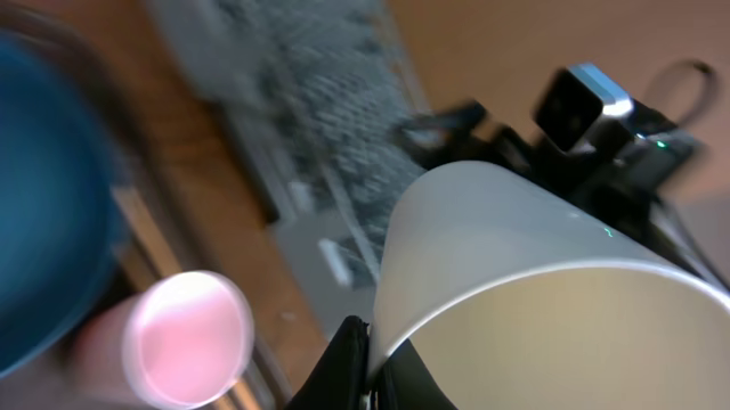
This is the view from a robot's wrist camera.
[INFO] camera depth of the spot at (315, 306): 44.0 centimeters
[INFO] farther from viewpoint the spot at (566, 59) vs the spot at (162, 231): the spot at (566, 59)
[INFO] camera range to the spot at (29, 156): 22.8 centimeters
[INFO] the spot at (162, 231) → the spot at (659, 149) length: 38.1 centimeters
[INFO] farther target (the spot at (76, 347), the spot at (224, 177)): the spot at (224, 177)
[INFO] depth of the spot at (659, 149): 25.3 centimeters
